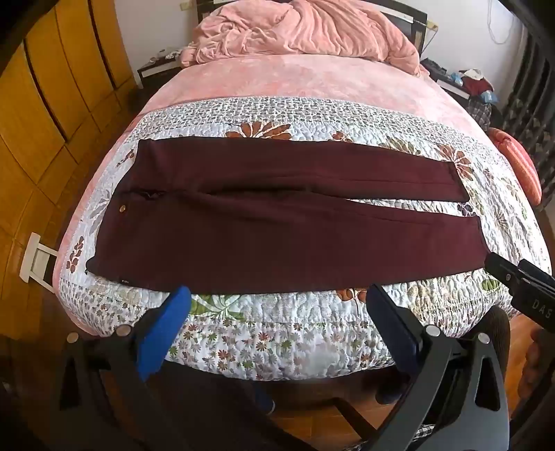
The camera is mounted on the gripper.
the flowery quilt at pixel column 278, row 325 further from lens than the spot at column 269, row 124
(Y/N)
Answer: N
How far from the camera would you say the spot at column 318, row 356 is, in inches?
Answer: about 9.5 in
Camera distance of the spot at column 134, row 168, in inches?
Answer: about 15.8 in
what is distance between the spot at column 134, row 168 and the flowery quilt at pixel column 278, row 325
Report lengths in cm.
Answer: about 45.5 cm
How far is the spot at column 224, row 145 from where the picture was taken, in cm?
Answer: about 44.5 cm
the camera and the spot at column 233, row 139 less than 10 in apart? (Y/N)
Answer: N
